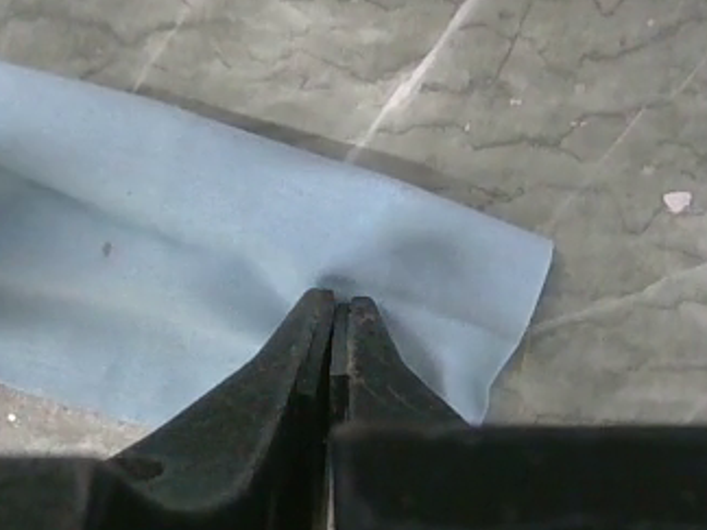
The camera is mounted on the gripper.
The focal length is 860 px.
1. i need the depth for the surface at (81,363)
163 mm from the camera.
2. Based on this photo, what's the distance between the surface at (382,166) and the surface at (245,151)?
That's roughly 24 mm.
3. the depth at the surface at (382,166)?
That's 151 mm.
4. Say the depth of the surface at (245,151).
About 151 mm.
